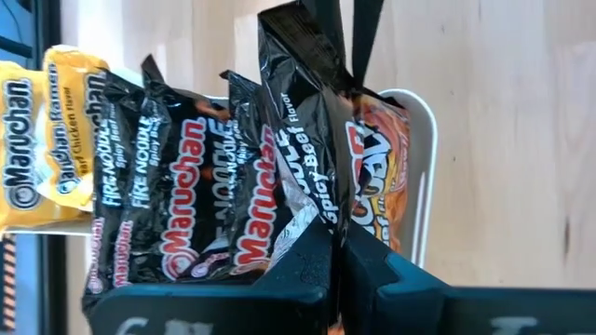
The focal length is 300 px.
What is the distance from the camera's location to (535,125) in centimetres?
20.1

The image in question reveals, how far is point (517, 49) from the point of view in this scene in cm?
20.6

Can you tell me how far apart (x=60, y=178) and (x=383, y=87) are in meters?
0.245

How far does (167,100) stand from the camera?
0.580 feet

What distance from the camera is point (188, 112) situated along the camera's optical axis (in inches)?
7.05

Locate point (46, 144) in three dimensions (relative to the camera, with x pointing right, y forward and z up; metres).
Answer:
(-0.178, 0.208, 0.018)

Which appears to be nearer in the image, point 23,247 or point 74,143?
point 74,143

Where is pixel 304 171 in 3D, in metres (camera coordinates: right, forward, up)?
(0.001, 0.093, 0.000)

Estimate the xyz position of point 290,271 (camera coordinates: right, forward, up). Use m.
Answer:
(-0.002, 0.064, -0.021)

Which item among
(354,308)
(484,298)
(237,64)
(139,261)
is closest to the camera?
(484,298)

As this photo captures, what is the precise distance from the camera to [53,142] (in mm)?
208

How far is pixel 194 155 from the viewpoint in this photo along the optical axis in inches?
6.95

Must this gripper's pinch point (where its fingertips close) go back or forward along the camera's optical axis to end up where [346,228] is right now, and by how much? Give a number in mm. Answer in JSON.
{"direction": "back", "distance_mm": 21}

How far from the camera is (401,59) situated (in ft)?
0.760

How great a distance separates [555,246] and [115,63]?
1.417 ft

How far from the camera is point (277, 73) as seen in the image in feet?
0.309

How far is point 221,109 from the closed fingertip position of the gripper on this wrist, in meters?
0.115

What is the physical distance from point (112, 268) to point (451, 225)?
218 millimetres

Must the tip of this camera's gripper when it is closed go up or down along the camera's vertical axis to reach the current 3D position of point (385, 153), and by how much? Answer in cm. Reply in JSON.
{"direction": "up", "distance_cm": 2.6}

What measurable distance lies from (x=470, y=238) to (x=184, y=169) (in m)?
0.197

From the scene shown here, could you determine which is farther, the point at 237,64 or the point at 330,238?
the point at 237,64

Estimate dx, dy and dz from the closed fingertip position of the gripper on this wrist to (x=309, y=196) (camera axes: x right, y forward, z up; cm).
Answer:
(-0.7, -1.7, 1.1)

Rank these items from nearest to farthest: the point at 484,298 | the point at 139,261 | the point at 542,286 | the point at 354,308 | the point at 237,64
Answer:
the point at 484,298
the point at 354,308
the point at 139,261
the point at 542,286
the point at 237,64

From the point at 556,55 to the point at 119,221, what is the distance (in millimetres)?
293

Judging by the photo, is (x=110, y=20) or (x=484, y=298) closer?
(x=484, y=298)

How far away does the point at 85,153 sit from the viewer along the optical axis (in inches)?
8.46

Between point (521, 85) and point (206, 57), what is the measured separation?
0.264 m
